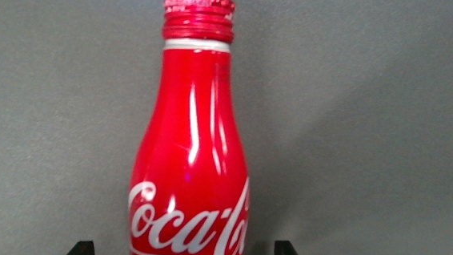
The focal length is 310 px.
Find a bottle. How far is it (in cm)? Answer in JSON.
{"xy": [189, 188], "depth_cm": 11.4}
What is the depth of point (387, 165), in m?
0.157
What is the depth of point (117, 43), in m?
0.148
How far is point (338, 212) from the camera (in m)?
0.162
